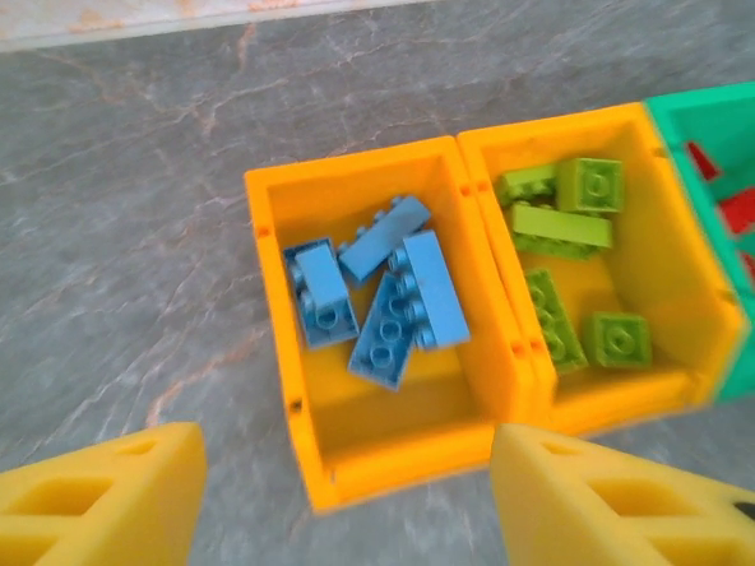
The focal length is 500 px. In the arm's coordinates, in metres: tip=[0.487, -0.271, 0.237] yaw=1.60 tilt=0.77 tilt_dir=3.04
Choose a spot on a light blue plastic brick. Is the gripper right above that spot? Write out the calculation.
Light blue plastic brick: at (418, 265)
Going straight down, the gripper lands at: (312, 431)
Gap right in the image ≈ 0.059 m
Gap up in the image ≈ 0.086 m
Image right, in the arm's axes = (cos(yaw), sin(yaw)) = (cos(1.60), sin(1.60)) = (-0.029, 1.000)
Image up, in the arm's axes = (-sin(yaw), cos(yaw)) = (-1.000, -0.029)
Move = gap right × image right + gap up × image up = 0.059 × (-0.029, 1.000) + 0.086 × (-1.000, -0.029) = (-0.088, 0.057) m
Goal = tip + move = (0.487, -0.271) + (-0.088, 0.057) = (0.399, -0.214) m
Distance to move = √((-0.088)² + 0.057²) = 0.105 m
Lined up (within 0.02 m)? 0.105 ≥ 0.02, so no
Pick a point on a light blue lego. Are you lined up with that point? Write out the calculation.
Light blue lego: at (328, 324)
Going straight down, the gripper lands at: (312, 431)
Gap right in the image ≈ 0.011 m
Gap up in the image ≈ 0.060 m
Image right, in the arm's axes = (cos(yaw), sin(yaw)) = (cos(1.60), sin(1.60)) = (-0.029, 1.000)
Image up, in the arm's axes = (-sin(yaw), cos(yaw)) = (-1.000, -0.029)
Move = gap right × image right + gap up × image up = 0.011 × (-0.029, 1.000) + 0.060 × (-1.000, -0.029) = (-0.060, 0.009) m
Goal = tip + move = (0.487, -0.271) + (-0.060, 0.009) = (0.427, -0.262) m
Distance to move = √((-0.060)² + 0.009²) = 0.061 m
Lined up (within 0.02 m)? 0.061 ≥ 0.02, so no
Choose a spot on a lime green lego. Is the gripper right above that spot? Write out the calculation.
Lime green lego: at (566, 352)
Going straight down, the gripper lands at: (312, 431)
Gap right in the image ≈ 0.158 m
Gap up in the image ≈ 0.043 m
Image right, in the arm's axes = (cos(yaw), sin(yaw)) = (cos(1.60), sin(1.60)) = (-0.029, 1.000)
Image up, in the arm's axes = (-sin(yaw), cos(yaw)) = (-1.000, -0.029)
Move = gap right × image right + gap up × image up = 0.158 × (-0.029, 1.000) + 0.043 × (-1.000, -0.029) = (-0.048, 0.157) m
Goal = tip + move = (0.487, -0.271) + (-0.048, 0.157) = (0.439, -0.114) m
Distance to move = √((-0.048)² + 0.157²) = 0.164 m
Lined up (within 0.02 m)? 0.164 ≥ 0.02, so no
